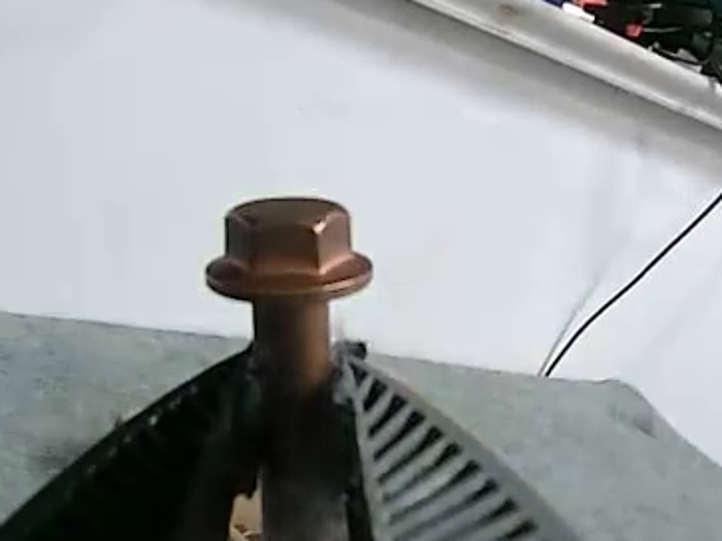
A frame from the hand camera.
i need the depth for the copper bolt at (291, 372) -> 12.3 cm
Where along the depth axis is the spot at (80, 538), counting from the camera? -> 9.7 cm
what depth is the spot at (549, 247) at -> 70.2 cm
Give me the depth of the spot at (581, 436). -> 68.6 cm
